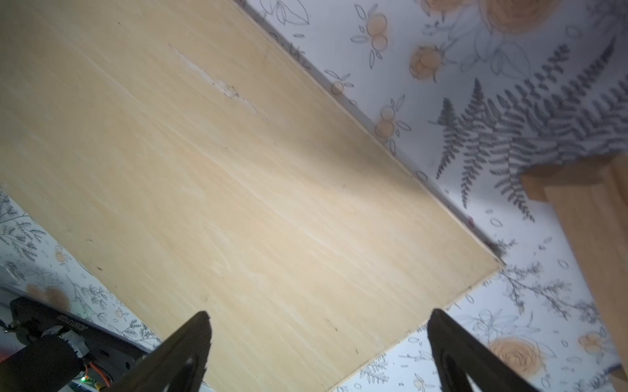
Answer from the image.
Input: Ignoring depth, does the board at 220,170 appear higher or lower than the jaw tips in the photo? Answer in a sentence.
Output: The board at 220,170 is higher in the photo.
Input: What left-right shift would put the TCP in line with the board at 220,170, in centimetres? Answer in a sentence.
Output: Centering the tool tip on the board at 220,170 calls for a sideways translation of 8.3 centimetres left.
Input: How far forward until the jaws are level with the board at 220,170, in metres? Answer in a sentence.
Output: The along-axis distance from the fingertips to the board at 220,170 works out to 0.112 metres.
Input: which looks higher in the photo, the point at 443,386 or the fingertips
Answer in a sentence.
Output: In the photo, the fingertips appear higher than the point at 443,386.
